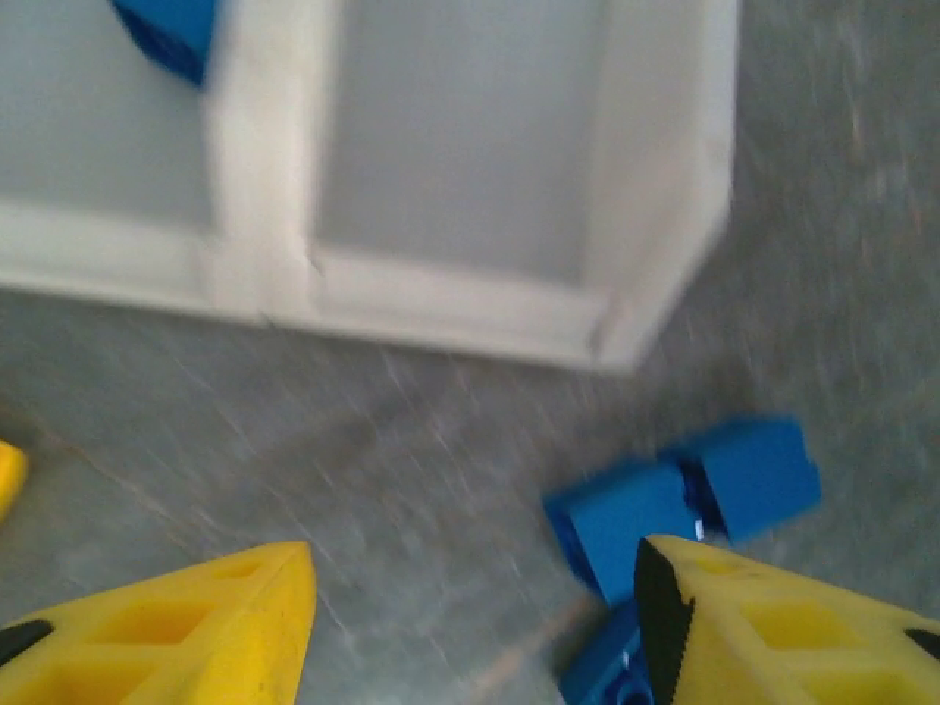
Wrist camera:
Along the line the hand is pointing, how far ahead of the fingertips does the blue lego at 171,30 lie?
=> ~0.128m.
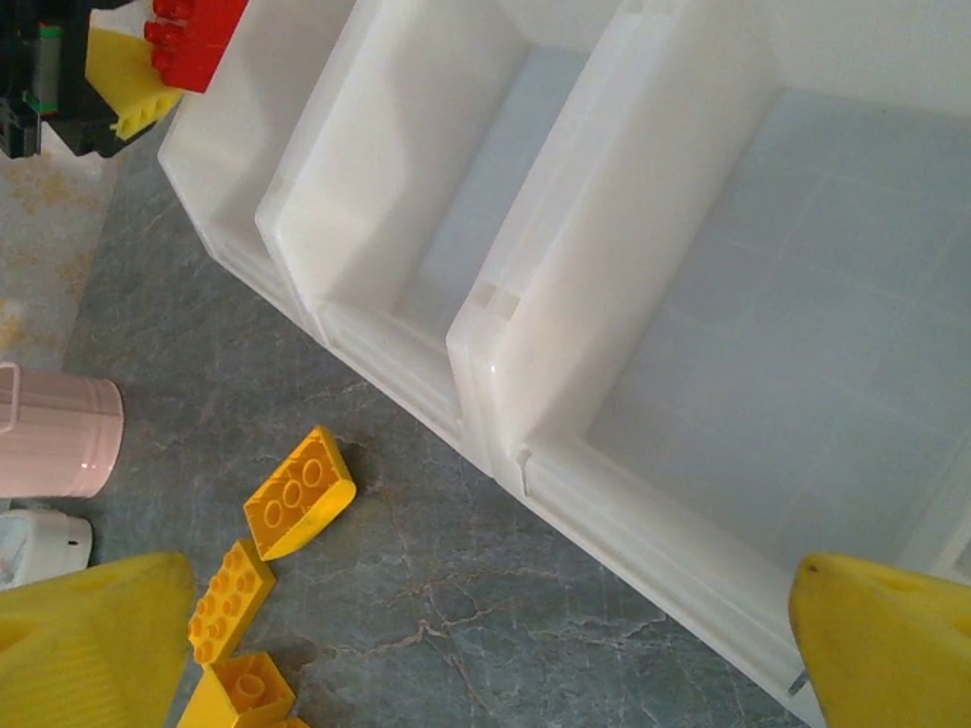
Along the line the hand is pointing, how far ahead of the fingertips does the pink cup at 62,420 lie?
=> ~0.269m.
